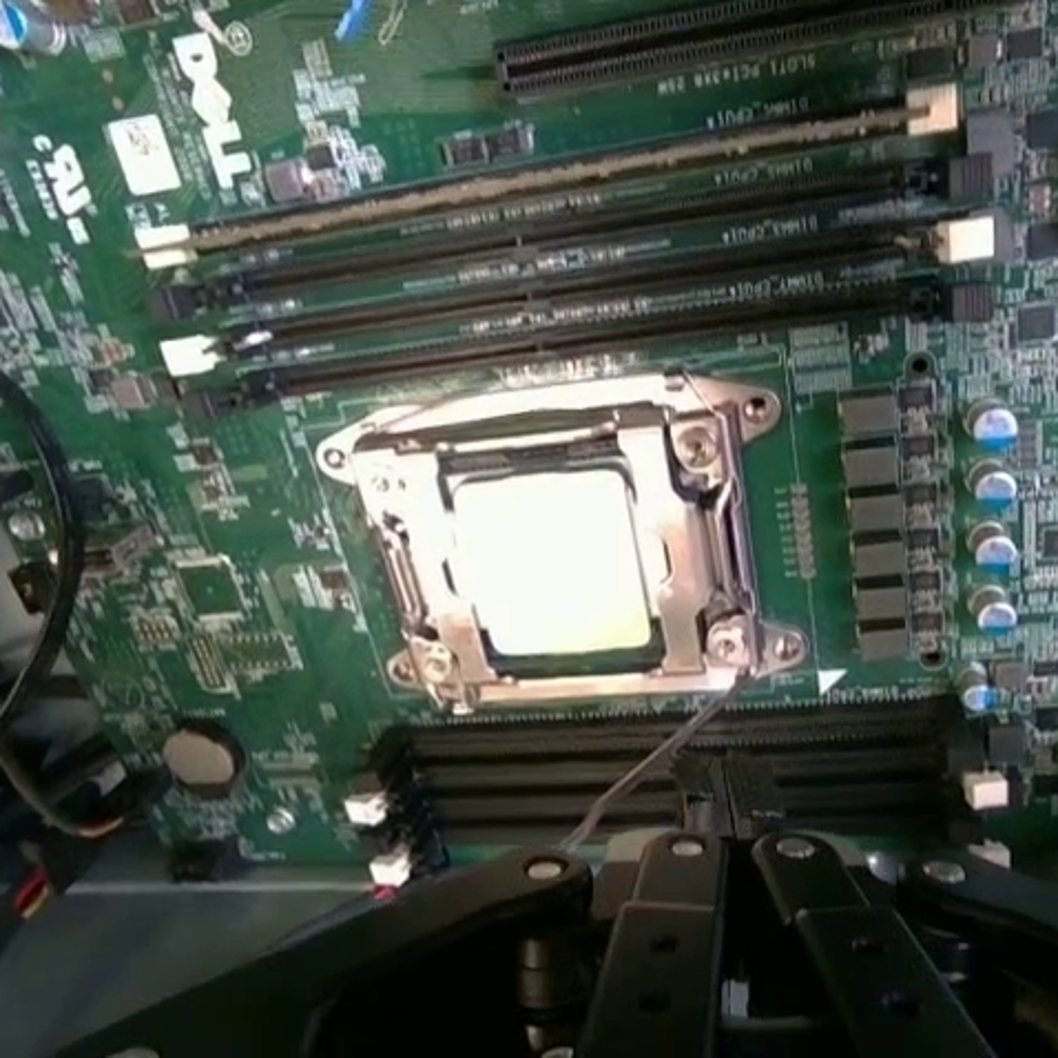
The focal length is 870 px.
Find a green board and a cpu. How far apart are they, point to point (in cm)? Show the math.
Green board: at (235, 503), depth ≈ 20.4 cm
Cpu: at (552, 567), depth ≈ 19.0 cm
Gap in the image plane ≈ 7.8 cm
Depth gap = 20.4 − 19.0 = 1.4 cm
Distance = √(gap in the image plane² + depth gap²) = √(7.8² + 1.4²) = 7.9 cm
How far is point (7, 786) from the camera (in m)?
0.266
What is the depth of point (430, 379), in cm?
18.3
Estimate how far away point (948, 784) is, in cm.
19.1
